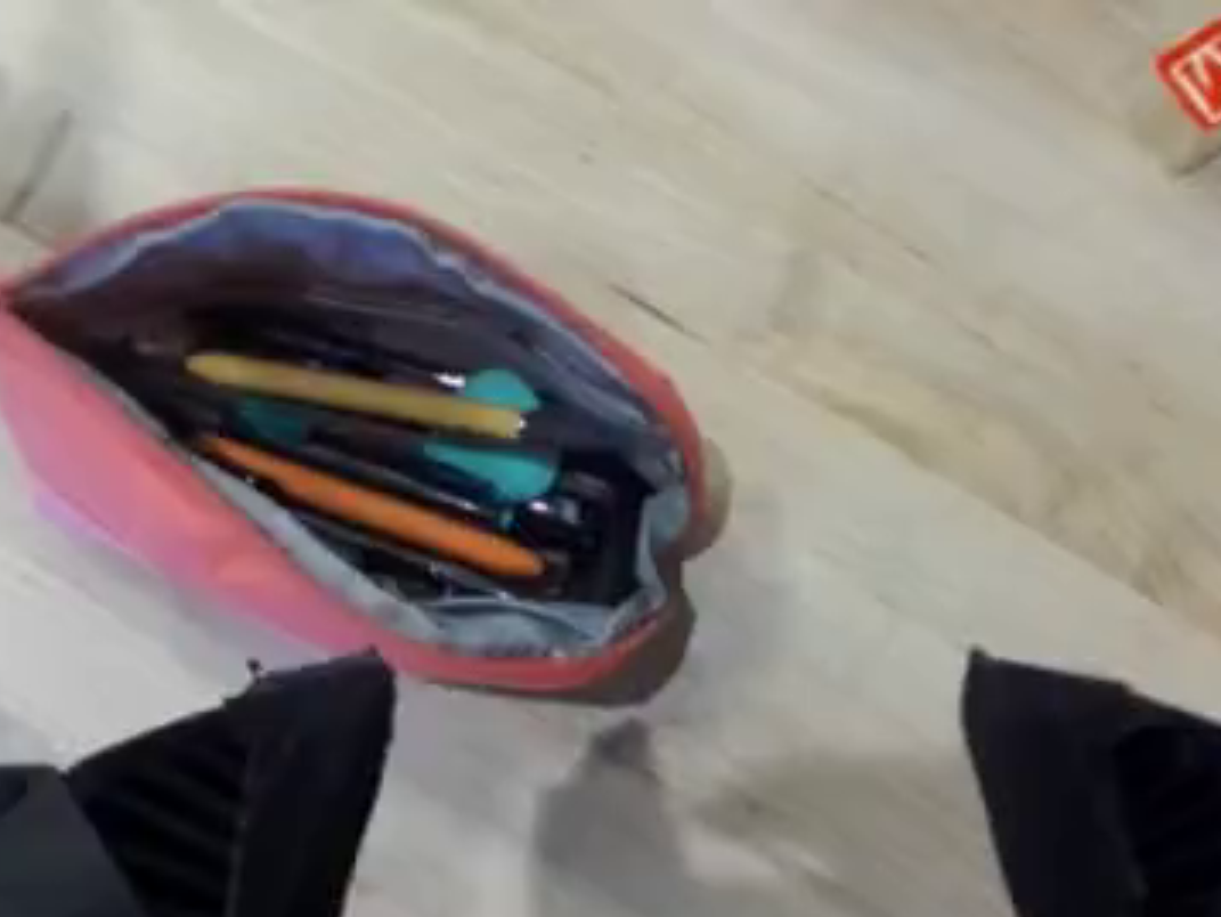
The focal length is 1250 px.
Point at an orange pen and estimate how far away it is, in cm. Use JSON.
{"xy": [319, 491], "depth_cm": 37.9}
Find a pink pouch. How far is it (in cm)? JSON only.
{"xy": [251, 244], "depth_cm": 33.6}
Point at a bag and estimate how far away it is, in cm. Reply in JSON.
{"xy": [395, 292], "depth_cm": 35.9}
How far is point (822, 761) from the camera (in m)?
0.400
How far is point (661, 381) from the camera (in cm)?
33.5
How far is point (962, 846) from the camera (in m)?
0.394
